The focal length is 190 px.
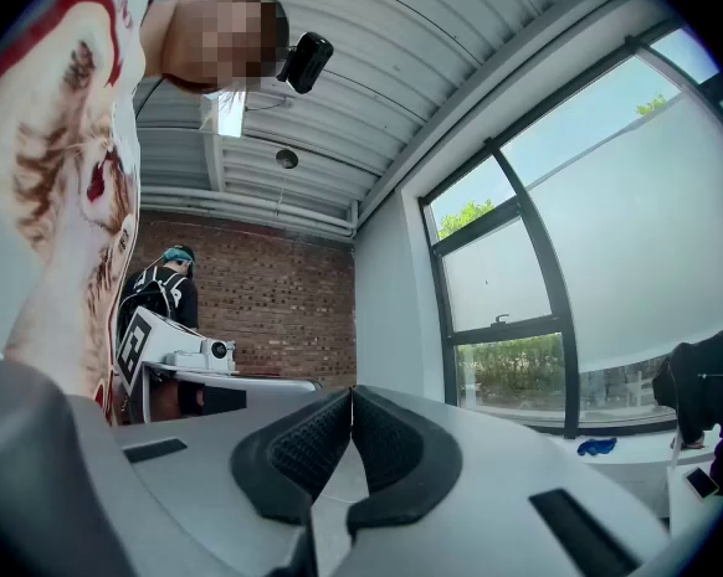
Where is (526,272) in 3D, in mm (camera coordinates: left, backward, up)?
(-1145, -1076, 117)

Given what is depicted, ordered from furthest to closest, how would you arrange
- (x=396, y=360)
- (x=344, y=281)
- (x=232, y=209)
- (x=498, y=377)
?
(x=344, y=281), (x=232, y=209), (x=396, y=360), (x=498, y=377)

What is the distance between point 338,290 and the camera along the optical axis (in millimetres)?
2567

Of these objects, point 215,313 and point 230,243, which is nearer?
point 215,313

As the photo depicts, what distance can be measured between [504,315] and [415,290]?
733 millimetres

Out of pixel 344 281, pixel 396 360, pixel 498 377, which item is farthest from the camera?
pixel 344 281

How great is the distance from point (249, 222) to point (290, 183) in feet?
2.479

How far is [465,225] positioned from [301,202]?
2.100 meters

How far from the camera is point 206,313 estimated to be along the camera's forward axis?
1.680 m

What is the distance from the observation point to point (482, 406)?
47.88 inches

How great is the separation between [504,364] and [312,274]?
2.271 meters

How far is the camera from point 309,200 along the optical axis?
8.090 ft

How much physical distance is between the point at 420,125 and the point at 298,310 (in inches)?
97.10

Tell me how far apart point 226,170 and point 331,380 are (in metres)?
2.904

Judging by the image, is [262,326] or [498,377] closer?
[498,377]

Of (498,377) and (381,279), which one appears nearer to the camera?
(498,377)

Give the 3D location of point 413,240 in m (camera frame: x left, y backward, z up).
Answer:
(-0.502, -1.773, 0.472)

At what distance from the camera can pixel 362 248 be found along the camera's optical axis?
2.667 meters

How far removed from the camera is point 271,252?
7.385 feet

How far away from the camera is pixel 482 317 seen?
133.4 cm

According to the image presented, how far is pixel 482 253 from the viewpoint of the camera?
1402 mm

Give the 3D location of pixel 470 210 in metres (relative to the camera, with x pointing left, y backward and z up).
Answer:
(-1.009, -1.547, 0.726)

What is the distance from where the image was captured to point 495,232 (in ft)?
4.312
